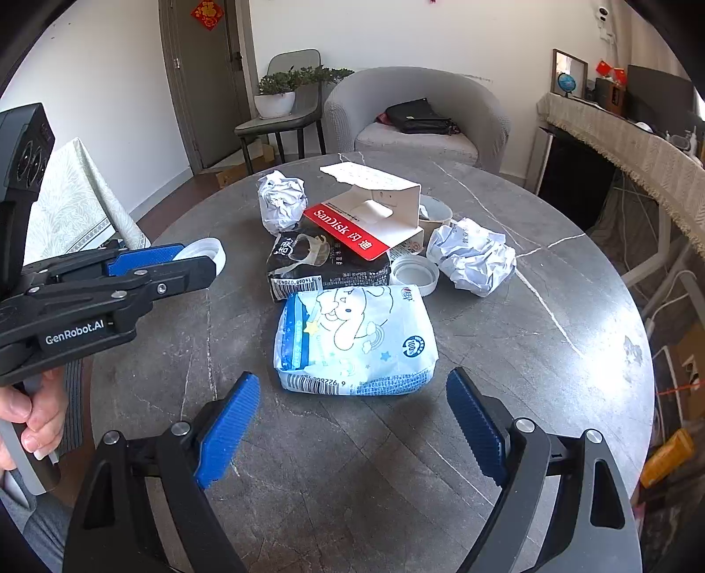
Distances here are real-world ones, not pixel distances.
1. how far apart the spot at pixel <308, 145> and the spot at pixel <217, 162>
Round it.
115 cm
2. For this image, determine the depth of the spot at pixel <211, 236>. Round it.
23 cm
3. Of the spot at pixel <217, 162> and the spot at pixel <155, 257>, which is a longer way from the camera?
The spot at pixel <217, 162>
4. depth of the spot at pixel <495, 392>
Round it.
12 cm
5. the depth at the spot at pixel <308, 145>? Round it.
158 cm
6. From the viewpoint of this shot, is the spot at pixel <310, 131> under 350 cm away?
Yes
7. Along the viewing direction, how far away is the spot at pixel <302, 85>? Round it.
106 cm
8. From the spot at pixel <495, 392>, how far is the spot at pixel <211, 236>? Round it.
26 cm
